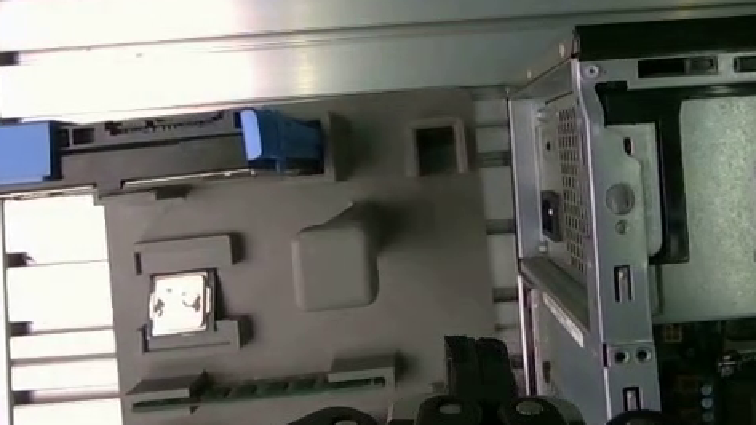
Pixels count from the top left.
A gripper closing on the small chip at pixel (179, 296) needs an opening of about 3.4cm.
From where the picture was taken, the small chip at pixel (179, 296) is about 35.3cm away.
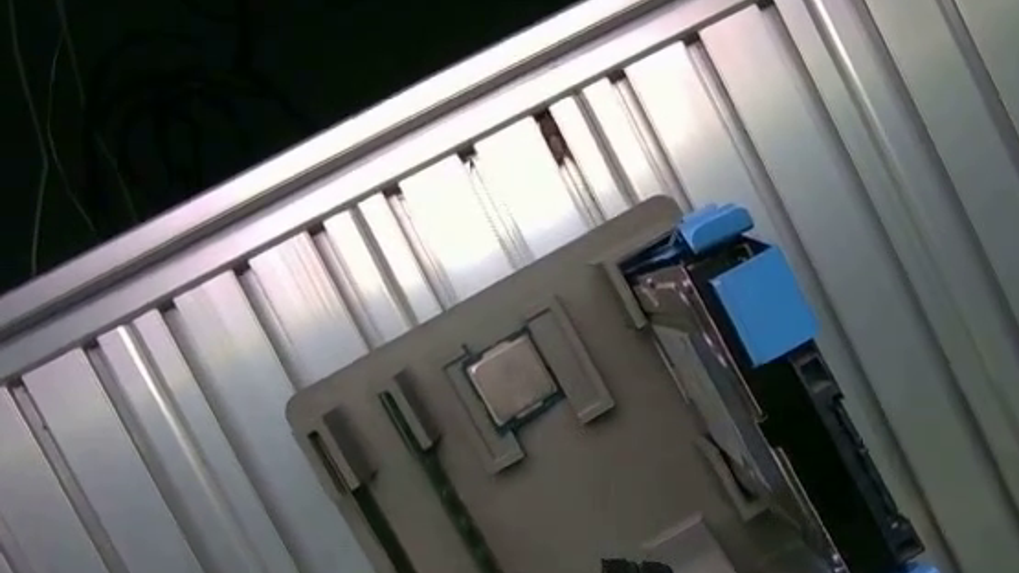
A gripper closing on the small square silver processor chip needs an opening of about 3.2cm.
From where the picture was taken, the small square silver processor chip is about 33.2cm away.
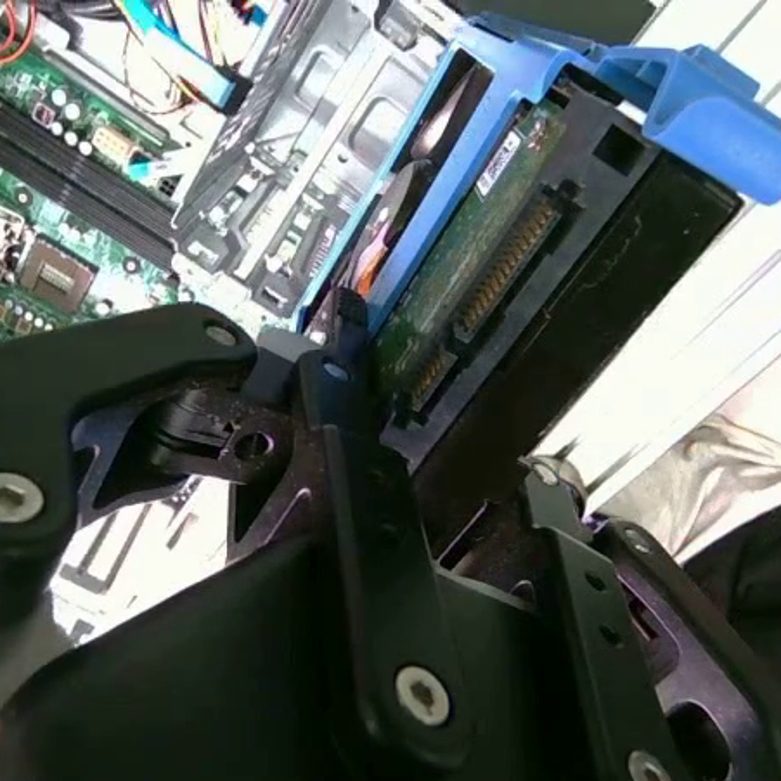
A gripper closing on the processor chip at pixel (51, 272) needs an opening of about 4.4cm.
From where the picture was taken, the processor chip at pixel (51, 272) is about 44.8cm away.
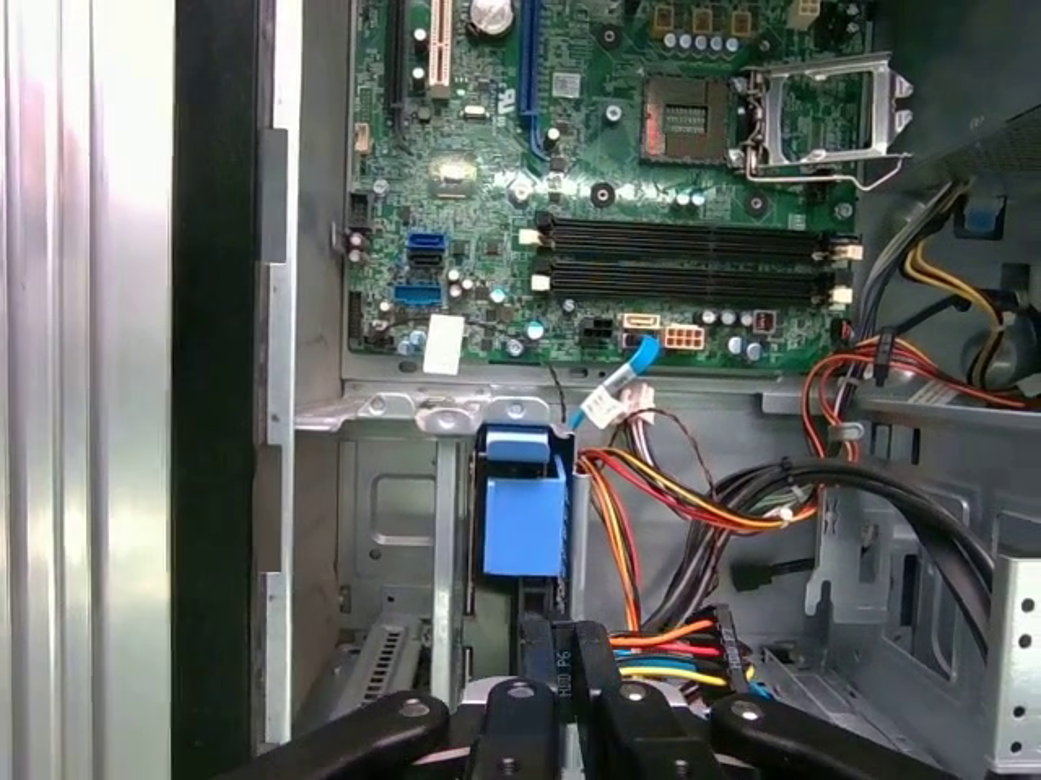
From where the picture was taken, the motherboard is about 31.1cm away.
